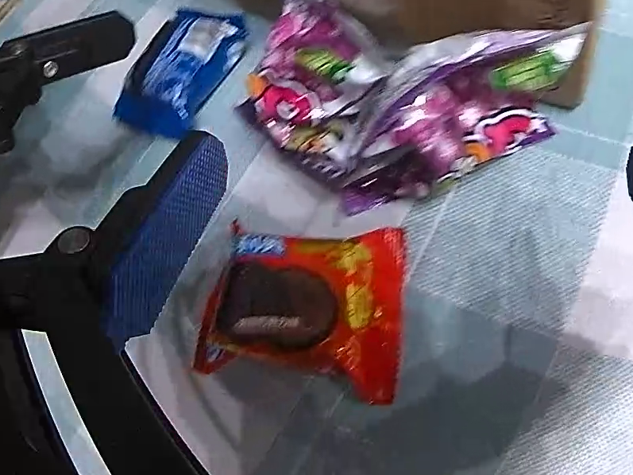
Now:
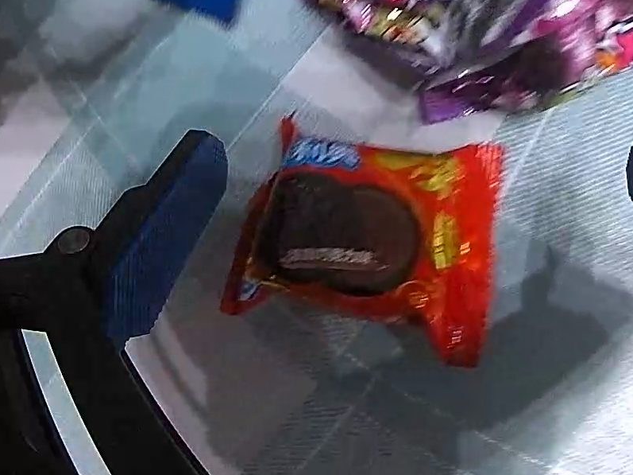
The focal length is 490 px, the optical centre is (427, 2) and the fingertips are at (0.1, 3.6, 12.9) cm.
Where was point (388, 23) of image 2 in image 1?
[303, 138]
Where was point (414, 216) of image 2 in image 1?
[329, 289]
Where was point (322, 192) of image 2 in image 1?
[258, 275]
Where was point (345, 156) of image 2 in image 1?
[275, 246]
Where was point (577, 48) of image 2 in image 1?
[439, 147]
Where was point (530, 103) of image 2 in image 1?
[424, 192]
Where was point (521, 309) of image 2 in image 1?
[436, 358]
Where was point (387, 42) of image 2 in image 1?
[303, 153]
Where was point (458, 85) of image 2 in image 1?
[365, 183]
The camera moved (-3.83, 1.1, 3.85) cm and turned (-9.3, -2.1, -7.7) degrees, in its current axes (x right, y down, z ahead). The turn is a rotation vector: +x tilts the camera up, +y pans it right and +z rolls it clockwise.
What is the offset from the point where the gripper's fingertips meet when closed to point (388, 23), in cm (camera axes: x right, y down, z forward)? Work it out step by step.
Same point in image 1: (303, 138)
Lens distortion: too large to triangulate
Depth by eye ≈ 17.3 cm
Right of the camera = (x - centre x) · depth / focal length = (388 - 427) · 17.3 / 490 = -1.4 cm
Down from the camera = (y - centre y) · depth / focal length = (23 - 2) · 17.3 / 490 = 0.7 cm
From the fingertips = (right, down, depth) - fingertips = (-1.4, 0.7, 17.3) - (0.1, 3.6, 12.9) = (-1.5, -2.9, 4.4) cm
Between the fingers? no
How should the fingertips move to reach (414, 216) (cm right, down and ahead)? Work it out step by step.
Same point in image 1: (329, 289)
Lens distortion: too large to triangulate
Depth by eye ≈ 13.3 cm
Right of the camera ≈ -0.4 cm
Down from the camera ≈ 6.2 cm
From the fingertips = (right, down, depth) - fingertips = (-0.4, 6.2, 13.3) - (0.1, 3.6, 12.9) = (-0.5, 2.6, 0.4) cm
Between the fingers? no
